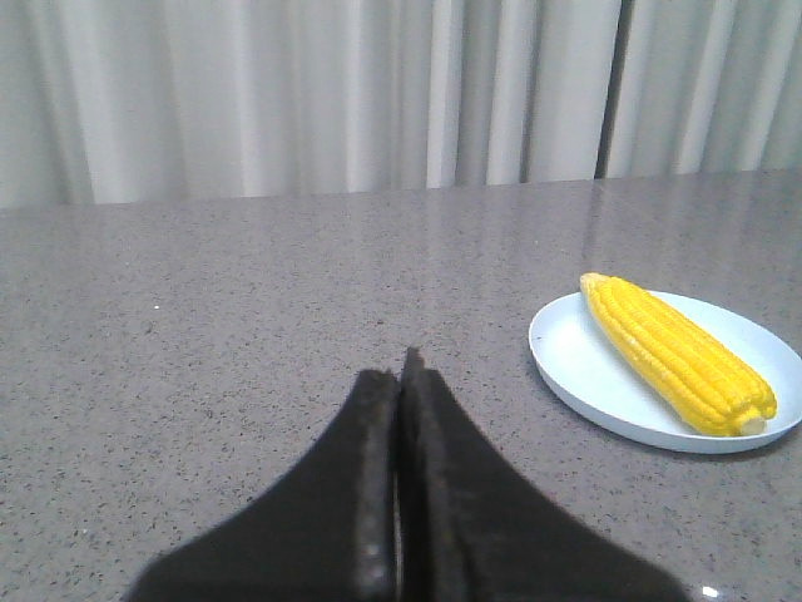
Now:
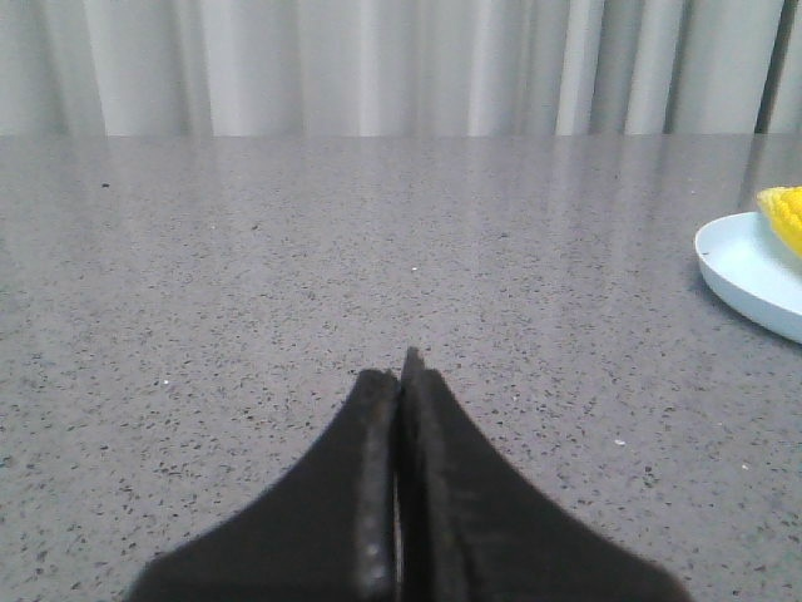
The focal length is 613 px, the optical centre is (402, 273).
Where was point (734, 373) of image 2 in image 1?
[552, 462]
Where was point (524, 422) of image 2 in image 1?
hidden
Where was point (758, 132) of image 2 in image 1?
[597, 177]
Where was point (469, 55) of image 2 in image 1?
[344, 117]
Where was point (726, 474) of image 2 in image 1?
hidden
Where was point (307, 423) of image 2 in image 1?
hidden
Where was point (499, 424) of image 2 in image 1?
hidden
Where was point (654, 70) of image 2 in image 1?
[509, 126]
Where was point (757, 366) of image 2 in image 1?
[568, 454]
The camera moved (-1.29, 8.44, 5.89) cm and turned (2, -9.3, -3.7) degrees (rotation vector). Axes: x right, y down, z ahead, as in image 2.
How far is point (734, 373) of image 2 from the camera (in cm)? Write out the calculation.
Same point in image 1: (552, 462)
Lens distortion: small
Without the rotation = (552, 462) rotated by (-2, 9.3, 3.7) degrees = (651, 510)
Parallax in y = 510 - 373 = 137 px
Pixels from centre = 510 - 273 = 237 px
Depth = (focal length * move down - pixels from centre * move ahead) / parallax = (613 * 8.44 - 237 * 5.89) / 137 = (5173.72 - 1395.93) / 137 = 3777.79 / 137 = 27.6 cm
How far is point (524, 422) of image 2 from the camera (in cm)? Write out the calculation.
Same point in image 1: hidden, so can't triangulate
Estimated depth ~ 24.6 cm
